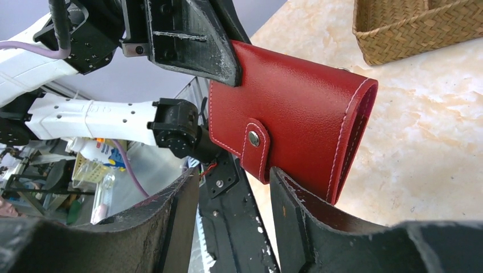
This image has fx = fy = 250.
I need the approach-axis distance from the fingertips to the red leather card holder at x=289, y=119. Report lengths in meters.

0.006 m

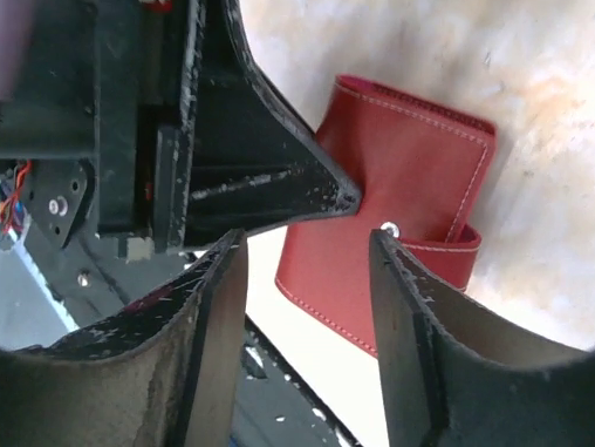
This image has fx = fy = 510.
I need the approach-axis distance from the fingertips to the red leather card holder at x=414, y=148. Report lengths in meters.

0.053 m

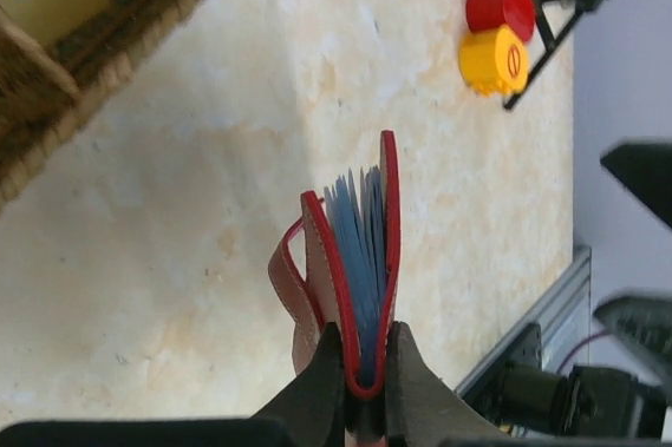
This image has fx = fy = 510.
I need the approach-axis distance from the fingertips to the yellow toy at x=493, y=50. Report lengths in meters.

0.290 m

